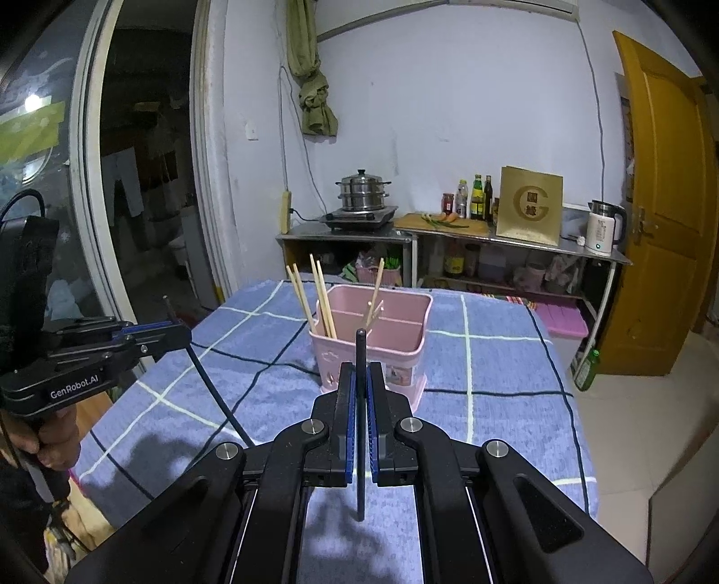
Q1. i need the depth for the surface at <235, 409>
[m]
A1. ~0.367 metres

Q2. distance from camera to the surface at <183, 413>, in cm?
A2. ~35.5 centimetres

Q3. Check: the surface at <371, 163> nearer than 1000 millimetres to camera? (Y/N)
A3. N

